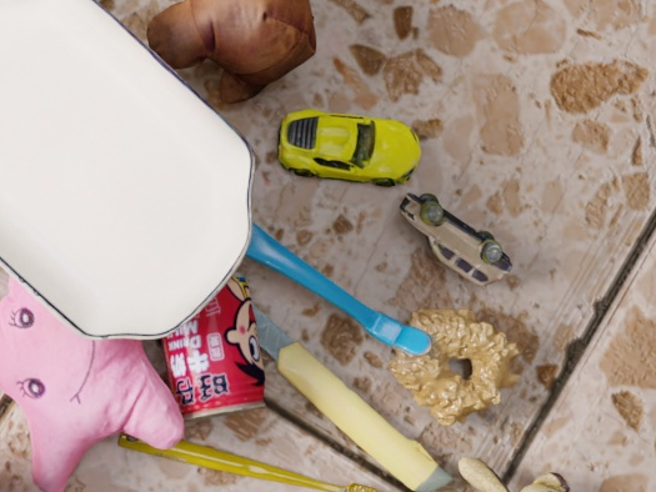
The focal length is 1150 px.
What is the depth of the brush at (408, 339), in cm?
80.3
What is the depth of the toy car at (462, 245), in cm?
81.8
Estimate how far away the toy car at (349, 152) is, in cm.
82.7
